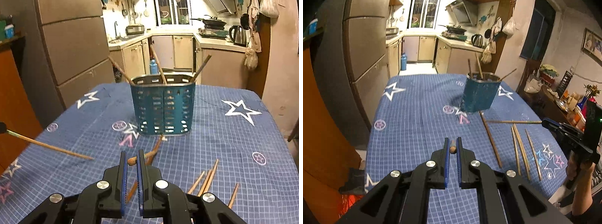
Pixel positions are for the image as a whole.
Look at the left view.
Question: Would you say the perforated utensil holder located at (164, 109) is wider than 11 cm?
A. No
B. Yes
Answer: B. Yes

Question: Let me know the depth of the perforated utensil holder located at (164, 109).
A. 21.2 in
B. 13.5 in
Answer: B. 13.5 in

